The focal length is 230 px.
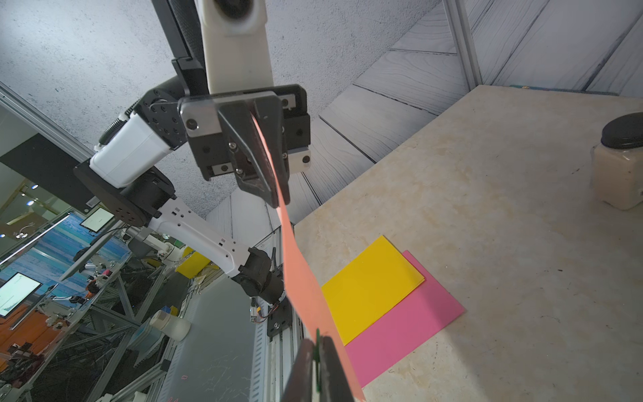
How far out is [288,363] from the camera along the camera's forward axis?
1.465 feet

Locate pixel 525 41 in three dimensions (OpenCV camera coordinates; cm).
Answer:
(44.9, -34.7, 48.8)

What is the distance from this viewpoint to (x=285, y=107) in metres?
0.184

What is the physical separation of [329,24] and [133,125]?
504mm

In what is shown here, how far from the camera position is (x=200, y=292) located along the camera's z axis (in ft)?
2.948

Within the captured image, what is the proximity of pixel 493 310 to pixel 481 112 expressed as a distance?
0.473m

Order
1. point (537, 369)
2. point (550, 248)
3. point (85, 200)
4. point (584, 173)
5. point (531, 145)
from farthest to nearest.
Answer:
point (85, 200), point (531, 145), point (584, 173), point (550, 248), point (537, 369)

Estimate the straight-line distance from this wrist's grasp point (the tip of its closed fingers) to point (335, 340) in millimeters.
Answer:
11

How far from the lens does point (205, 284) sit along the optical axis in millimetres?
918

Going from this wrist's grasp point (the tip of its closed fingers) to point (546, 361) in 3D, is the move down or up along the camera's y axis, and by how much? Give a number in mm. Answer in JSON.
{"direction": "down", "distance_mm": 101}

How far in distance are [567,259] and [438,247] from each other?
0.158m

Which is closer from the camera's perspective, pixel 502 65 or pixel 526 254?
pixel 526 254

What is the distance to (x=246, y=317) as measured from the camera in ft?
2.034

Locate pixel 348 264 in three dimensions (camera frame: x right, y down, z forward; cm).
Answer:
(7.0, 10.9, 51.4)

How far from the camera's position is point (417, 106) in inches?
26.66

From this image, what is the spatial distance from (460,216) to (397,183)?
0.196 meters

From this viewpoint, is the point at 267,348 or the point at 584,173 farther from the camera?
the point at 267,348

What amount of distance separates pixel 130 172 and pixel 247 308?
1.421ft

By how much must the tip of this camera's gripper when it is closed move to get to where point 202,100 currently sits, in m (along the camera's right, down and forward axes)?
(-0.081, -0.124, 0.061)

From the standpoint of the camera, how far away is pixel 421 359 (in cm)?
31.9

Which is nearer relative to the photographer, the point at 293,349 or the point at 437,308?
the point at 437,308

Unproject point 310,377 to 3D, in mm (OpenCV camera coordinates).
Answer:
(-2, 49, 73)

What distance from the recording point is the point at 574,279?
0.275 meters

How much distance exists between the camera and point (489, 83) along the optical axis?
24.73 inches

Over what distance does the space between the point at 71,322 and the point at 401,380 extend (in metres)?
3.076

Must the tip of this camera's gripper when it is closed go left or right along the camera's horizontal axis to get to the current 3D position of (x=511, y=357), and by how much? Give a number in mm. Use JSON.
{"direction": "right", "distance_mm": 230}

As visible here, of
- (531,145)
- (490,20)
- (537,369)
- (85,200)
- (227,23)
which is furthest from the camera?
(85,200)
